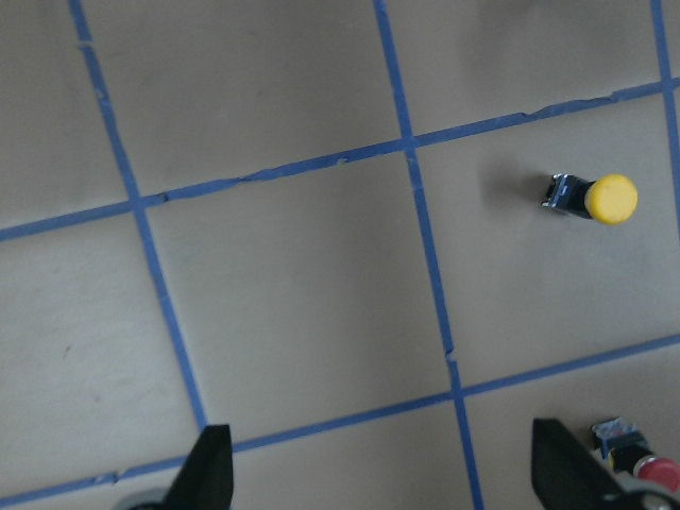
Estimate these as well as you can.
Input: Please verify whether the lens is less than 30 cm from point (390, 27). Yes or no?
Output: no
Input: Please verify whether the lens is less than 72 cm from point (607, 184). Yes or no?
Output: yes
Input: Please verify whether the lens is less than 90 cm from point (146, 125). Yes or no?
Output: yes
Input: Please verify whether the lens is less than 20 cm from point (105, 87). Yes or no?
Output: no
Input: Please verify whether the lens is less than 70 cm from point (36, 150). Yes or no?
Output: yes
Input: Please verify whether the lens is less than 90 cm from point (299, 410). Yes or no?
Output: yes
